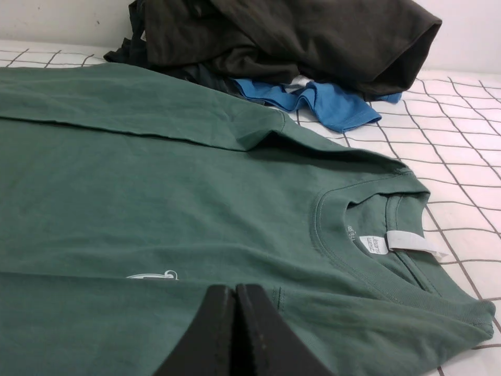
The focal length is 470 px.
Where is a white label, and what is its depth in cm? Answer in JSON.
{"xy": [405, 241], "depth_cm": 37.0}
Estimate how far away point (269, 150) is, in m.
0.478
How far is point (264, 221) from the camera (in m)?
0.381
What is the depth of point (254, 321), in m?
0.093
